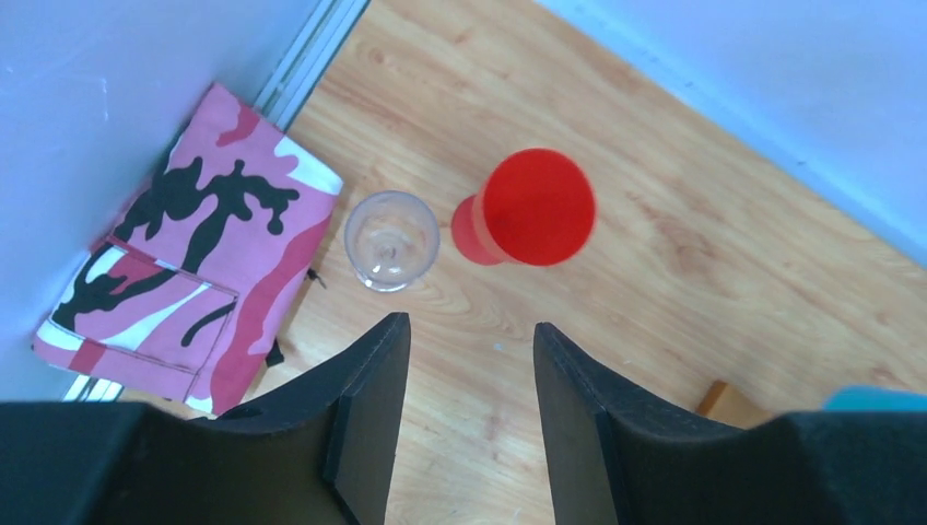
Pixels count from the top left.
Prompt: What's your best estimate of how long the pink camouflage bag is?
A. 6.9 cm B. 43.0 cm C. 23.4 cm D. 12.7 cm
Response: C

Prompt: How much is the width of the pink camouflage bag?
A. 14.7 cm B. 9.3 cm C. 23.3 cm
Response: A

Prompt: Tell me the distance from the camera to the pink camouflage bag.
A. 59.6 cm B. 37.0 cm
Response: B

